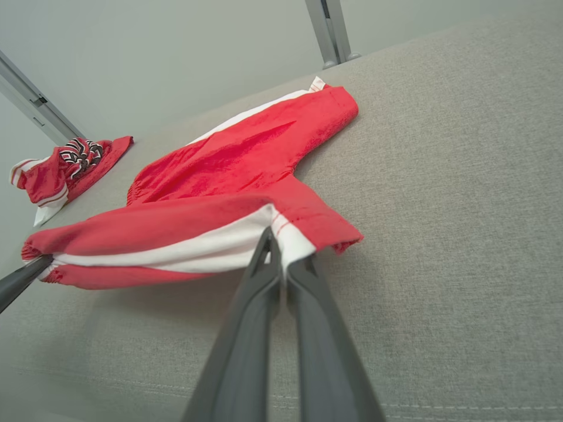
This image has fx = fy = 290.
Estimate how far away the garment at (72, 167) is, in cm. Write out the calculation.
Actual size ≈ 9.2 cm
Endpoints: (57, 147), (87, 187)
Size in the image = √((87 - 57)² + (187 - 147)²) = 50 px
Distance = focal length × actual size / size in the image = 290 × 9.2 / 50 = 53.4 cm
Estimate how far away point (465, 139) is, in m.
0.25
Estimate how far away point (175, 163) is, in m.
0.38
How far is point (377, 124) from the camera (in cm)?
31.1
